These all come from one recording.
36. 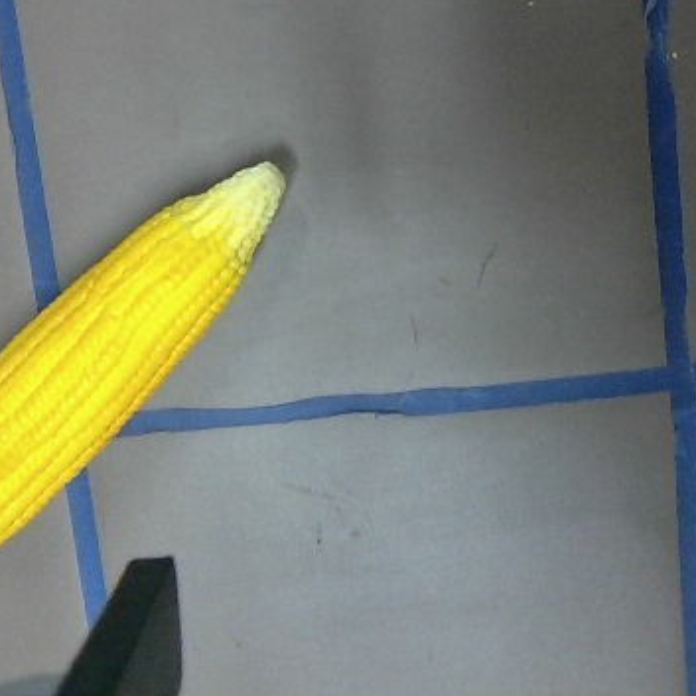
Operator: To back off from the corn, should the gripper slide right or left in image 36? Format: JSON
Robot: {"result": "right"}
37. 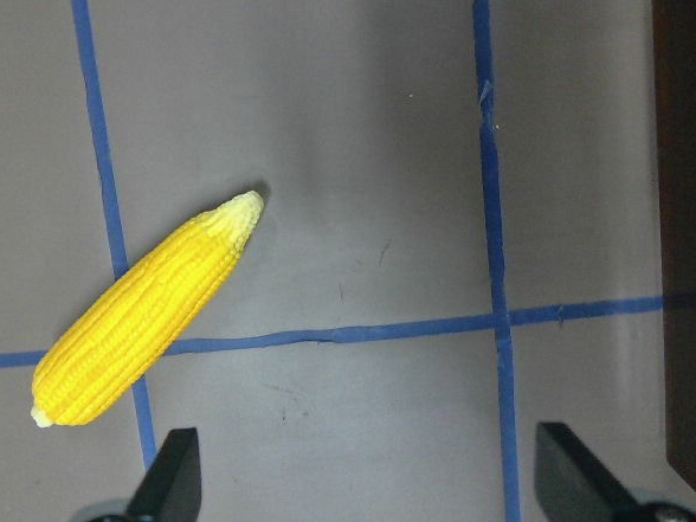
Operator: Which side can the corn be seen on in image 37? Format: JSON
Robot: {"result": "left"}
